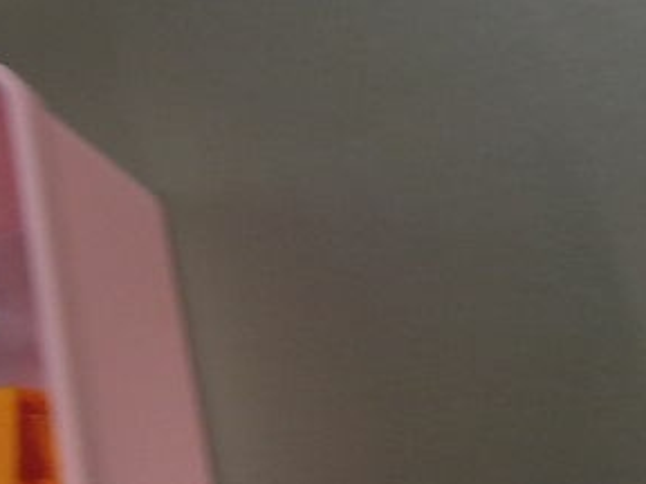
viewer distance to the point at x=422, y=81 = 13 inches
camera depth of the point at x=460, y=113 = 13 inches
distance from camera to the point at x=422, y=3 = 13 inches
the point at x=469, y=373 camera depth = 12 inches
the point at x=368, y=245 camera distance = 13 inches
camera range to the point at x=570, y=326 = 12 inches
